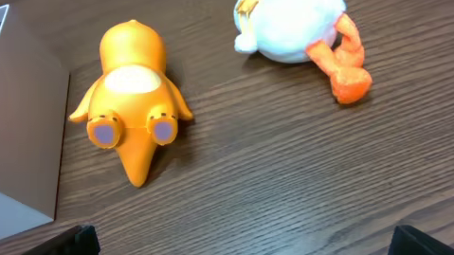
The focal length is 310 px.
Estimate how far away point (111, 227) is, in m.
0.237
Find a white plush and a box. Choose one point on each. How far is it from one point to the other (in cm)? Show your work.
White plush: at (299, 9), depth ≈ 24.1 cm
Box: at (2, 76), depth ≈ 24.9 cm
Gap across the image ≈ 24.7 cm
Depth gap = 24.9 - 24.1 = 0.8 cm
Total distance = √(gap across the image² + depth gap²) = √(24.7² + 0.8²) = 24.7 cm
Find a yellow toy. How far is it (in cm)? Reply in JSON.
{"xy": [133, 104], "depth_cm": 22.0}
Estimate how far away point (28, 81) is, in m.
0.284
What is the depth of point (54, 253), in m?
0.075
